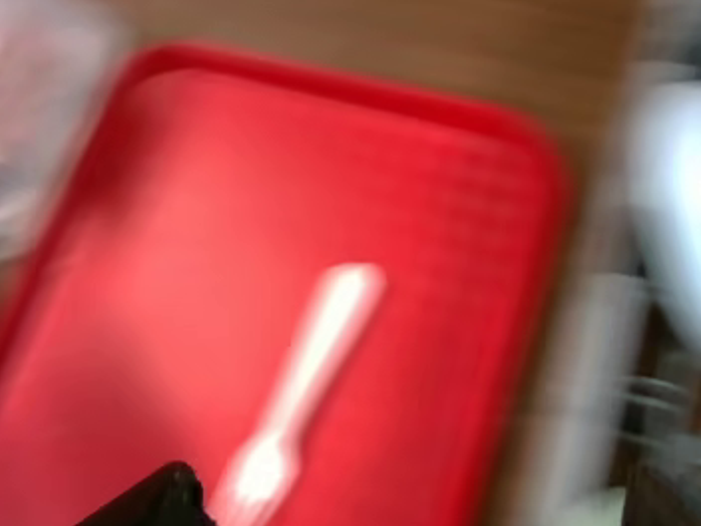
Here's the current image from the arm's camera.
Query: what depth is the red tray near <98, 339> at
Measure in centimetres. Round it.
Result: Roughly 40 cm.
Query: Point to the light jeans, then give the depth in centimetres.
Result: Light jeans not visible.
Query: Distance of the spot at pixel <311, 244> relative to the spot at pixel <116, 24> in centimetres? Round it.
Result: Roughly 22 cm.
